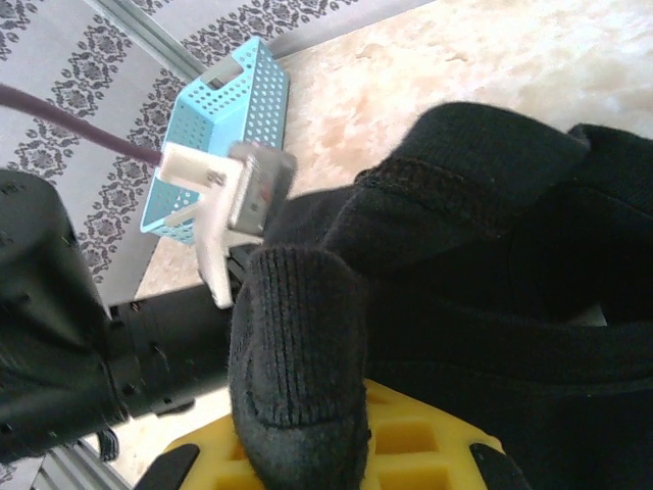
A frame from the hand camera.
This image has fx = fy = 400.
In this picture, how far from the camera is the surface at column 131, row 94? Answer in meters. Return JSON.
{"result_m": 0.745}

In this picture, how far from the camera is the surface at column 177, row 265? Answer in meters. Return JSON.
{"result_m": 0.651}

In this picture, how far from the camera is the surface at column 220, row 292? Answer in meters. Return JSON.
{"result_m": 0.194}

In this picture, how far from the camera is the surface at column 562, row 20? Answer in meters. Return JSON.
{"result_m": 0.396}

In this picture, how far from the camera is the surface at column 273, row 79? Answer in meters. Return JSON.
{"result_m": 0.618}

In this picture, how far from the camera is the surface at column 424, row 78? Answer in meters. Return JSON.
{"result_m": 0.481}

